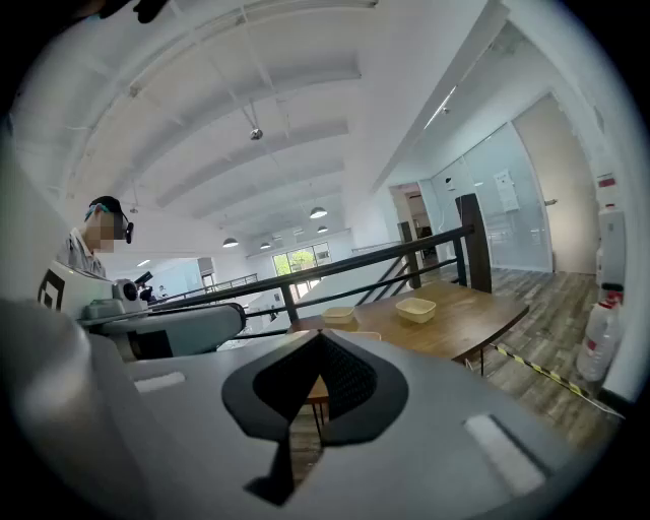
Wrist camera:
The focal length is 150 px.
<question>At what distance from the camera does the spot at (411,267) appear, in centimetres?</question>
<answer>228.6 centimetres</answer>
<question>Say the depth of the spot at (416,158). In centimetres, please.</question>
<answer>306.2 centimetres</answer>
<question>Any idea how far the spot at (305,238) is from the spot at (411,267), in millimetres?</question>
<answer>3992 millimetres</answer>
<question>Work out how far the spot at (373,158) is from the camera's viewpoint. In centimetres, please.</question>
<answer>232.3 centimetres</answer>
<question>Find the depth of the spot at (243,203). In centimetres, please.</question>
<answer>433.6 centimetres</answer>
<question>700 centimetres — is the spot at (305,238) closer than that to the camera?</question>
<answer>Yes</answer>
